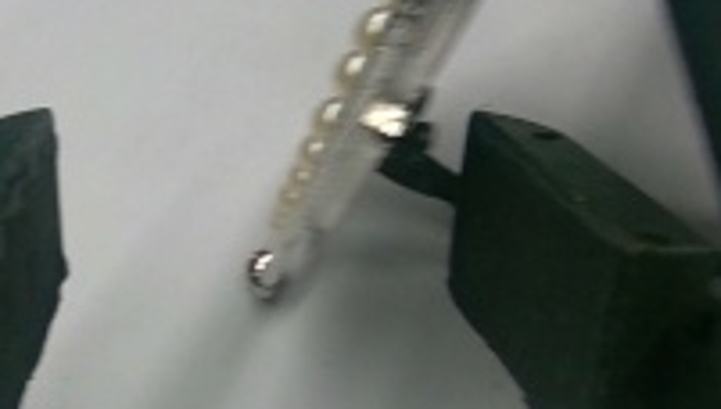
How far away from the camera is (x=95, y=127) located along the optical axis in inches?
8.98

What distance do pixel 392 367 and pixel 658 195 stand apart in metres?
0.085

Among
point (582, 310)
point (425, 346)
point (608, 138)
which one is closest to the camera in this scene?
point (582, 310)

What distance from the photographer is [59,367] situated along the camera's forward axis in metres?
0.172

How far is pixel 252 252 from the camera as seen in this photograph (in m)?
0.194

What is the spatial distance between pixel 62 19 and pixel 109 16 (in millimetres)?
17

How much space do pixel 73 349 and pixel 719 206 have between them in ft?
0.527

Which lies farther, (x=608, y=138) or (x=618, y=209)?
(x=608, y=138)

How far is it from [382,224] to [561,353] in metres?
0.111

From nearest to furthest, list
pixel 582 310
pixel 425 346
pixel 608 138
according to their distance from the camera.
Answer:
pixel 582 310, pixel 425 346, pixel 608 138

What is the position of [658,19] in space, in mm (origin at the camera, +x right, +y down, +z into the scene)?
(89, -57, 259)

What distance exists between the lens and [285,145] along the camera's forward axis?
0.223m

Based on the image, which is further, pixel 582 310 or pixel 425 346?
pixel 425 346

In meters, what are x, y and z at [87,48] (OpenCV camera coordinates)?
(-0.094, -0.054, 0.257)

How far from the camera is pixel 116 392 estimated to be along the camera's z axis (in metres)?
0.168

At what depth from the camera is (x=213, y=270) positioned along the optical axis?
192mm

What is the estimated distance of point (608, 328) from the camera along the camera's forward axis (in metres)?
0.087

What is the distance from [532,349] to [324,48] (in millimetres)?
174

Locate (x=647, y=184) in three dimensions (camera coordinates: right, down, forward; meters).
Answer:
(0.071, -0.005, 0.214)

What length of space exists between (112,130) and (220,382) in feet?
0.310

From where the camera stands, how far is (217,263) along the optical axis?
0.632ft

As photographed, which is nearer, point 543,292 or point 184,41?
point 543,292

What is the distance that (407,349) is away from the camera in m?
0.178
